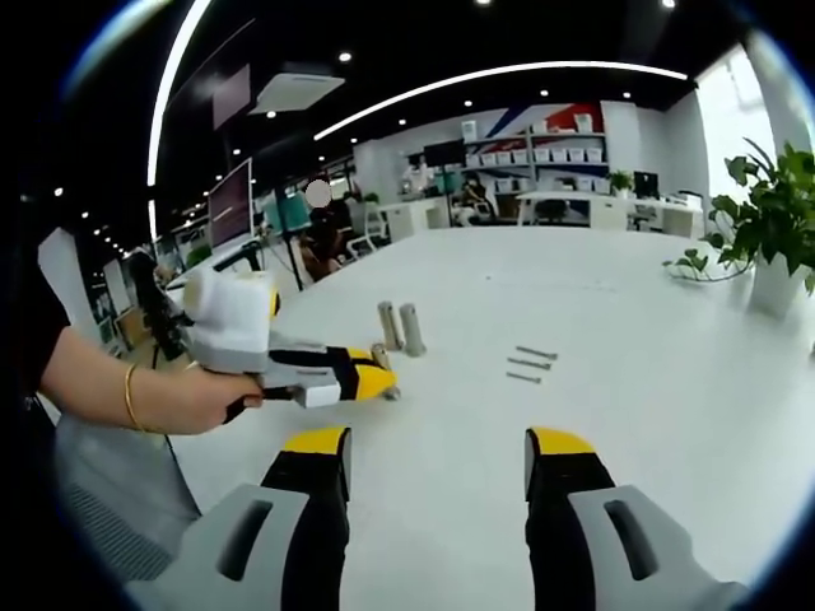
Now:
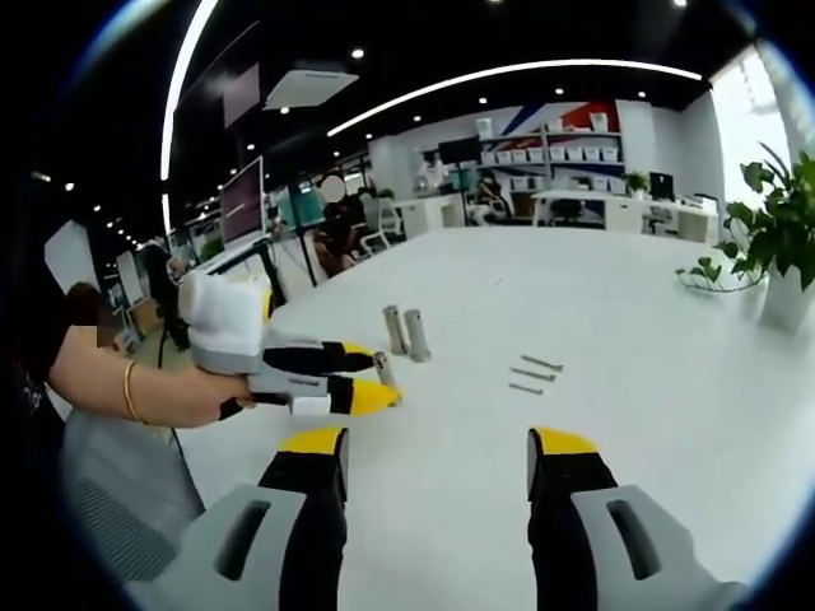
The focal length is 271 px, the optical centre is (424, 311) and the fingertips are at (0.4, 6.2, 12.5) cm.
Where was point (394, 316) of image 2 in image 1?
[388, 312]
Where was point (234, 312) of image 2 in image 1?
[243, 308]
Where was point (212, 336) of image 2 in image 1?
[219, 334]
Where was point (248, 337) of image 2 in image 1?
[257, 334]
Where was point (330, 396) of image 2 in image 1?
[339, 384]
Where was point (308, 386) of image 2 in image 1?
[319, 376]
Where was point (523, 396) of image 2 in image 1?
[520, 385]
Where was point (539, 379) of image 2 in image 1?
[535, 368]
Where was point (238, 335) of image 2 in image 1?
[246, 331]
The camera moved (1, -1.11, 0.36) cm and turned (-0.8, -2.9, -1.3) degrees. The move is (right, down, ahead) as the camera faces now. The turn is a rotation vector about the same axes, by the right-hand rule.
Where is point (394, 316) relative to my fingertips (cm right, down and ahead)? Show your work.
Same point in image 1: (388, 312)
Lens distortion: small
Without the rotation = (388, 312) rotated by (0.8, 2.9, 1.3) degrees = (402, 308)
Shift in x = 402 - 394 = 8 px, too small to triangulate
Depth: about 33.7 cm
Right of the camera = (x - centre x) * depth / focal length = (394 - 424) * 33.7 / 271 = -3.7 cm
Down from the camera = (y - centre y) * depth / focal length = (316 - 311) * 33.7 / 271 = 0.6 cm
From the fingertips = (right, down, depth) - fingertips = (-3.7, 0.6, 33.7) - (0.4, 6.2, 12.5) = (-4.1, -5.6, 21.2) cm
Between the fingers? no
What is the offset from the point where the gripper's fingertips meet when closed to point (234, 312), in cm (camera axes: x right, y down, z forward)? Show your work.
Same point in image 1: (243, 308)
Lens distortion: too large to triangulate
Depth: about 15.3 cm
Right of the camera: about -13.0 cm
Down from the camera: about 0.1 cm
From the fingertips = (right, down, depth) - fingertips = (-13.0, 0.1, 15.3) - (0.4, 6.2, 12.5) = (-13.4, -6.1, 2.8) cm
Between the fingers? no
